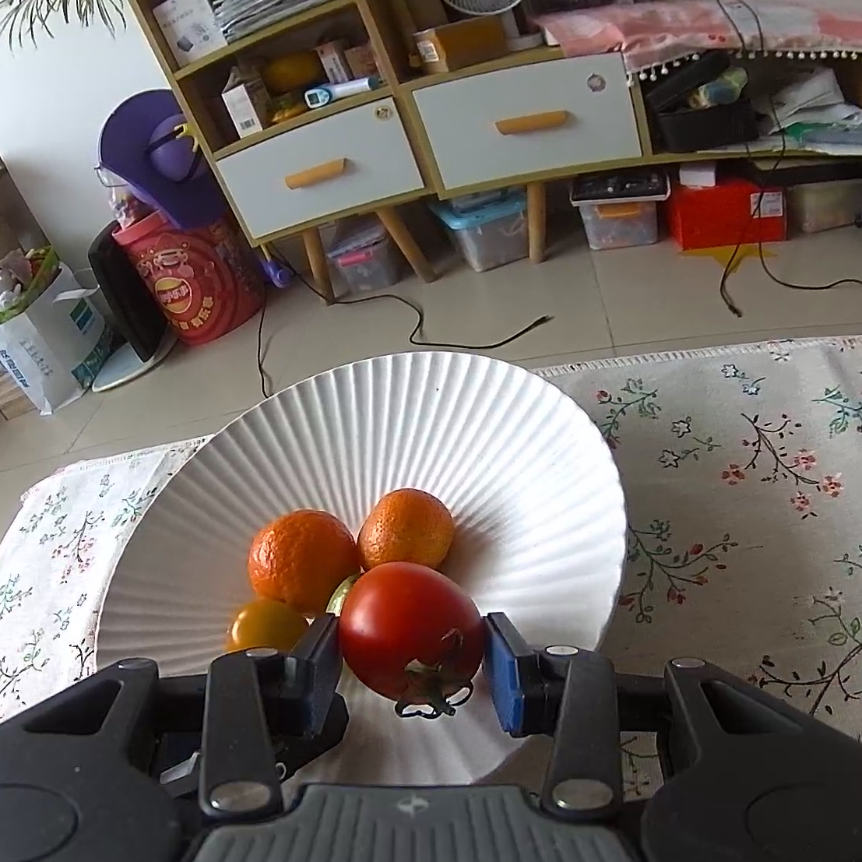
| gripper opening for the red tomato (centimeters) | 4 |
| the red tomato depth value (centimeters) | 12 |
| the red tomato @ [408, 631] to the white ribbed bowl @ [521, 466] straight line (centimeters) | 11 |
